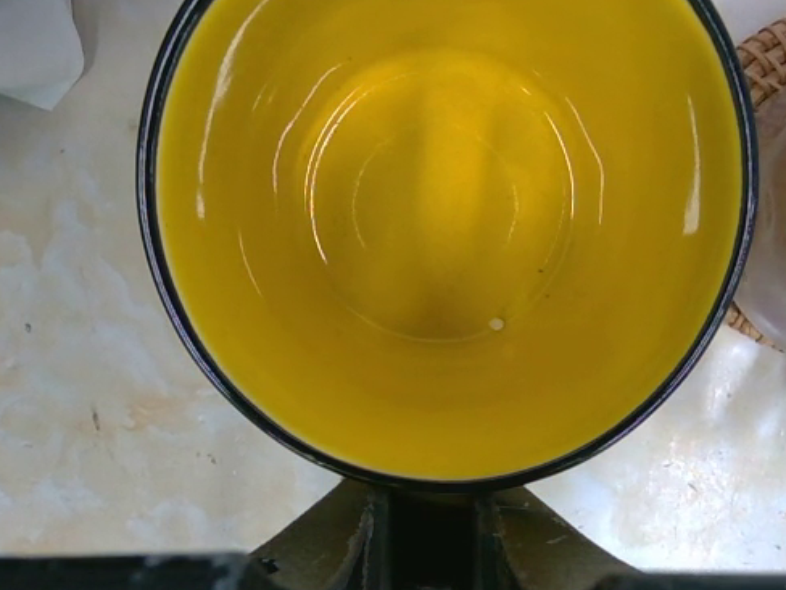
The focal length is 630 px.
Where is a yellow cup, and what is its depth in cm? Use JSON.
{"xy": [446, 208], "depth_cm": 13.9}
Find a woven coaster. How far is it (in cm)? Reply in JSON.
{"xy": [780, 58], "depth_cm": 17.1}
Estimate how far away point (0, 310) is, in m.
0.190
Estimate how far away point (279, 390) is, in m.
0.100
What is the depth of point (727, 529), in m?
0.191
